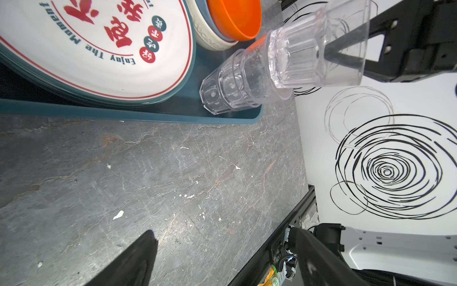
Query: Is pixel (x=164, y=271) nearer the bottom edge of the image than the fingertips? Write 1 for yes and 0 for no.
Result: 1.
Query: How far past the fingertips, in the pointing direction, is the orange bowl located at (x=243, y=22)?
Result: 0.269 m.
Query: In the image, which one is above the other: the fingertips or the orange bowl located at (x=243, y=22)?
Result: The orange bowl located at (x=243, y=22).
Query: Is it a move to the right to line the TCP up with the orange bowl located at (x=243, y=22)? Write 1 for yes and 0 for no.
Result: 1
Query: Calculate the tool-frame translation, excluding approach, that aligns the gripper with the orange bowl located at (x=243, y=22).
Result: Right: 0.032 m, up: 0.141 m.
